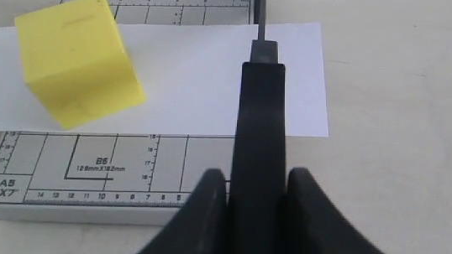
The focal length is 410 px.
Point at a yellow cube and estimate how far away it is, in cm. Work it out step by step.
Location: (77, 66)
Opposite edges: (54, 6), (96, 118)
Span in pixels = √((96 - 54)² + (118 - 6)²) = 120 px
Physical span ≈ 8.2 cm
Distance = focal length · physical span / span in pixels = 410 · 8.2 / 120 = 28.0 cm
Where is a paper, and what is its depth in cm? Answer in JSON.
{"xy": [187, 66], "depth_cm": 32.9}
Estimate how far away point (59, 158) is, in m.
0.288
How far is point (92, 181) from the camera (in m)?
0.277
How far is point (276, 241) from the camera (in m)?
0.080
